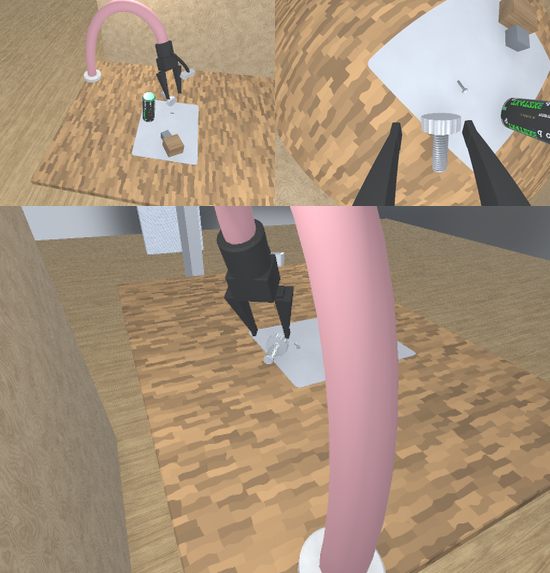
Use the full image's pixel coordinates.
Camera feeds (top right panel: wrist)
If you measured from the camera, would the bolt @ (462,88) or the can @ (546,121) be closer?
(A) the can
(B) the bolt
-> (A)
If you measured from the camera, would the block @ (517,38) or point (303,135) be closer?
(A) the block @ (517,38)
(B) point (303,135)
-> (A)
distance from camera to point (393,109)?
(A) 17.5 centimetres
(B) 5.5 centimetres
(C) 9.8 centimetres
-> (A)
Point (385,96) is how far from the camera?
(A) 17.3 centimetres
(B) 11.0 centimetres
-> (A)
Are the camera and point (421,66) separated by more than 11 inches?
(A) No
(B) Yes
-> (A)
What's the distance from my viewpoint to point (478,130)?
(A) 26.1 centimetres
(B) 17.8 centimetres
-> (B)
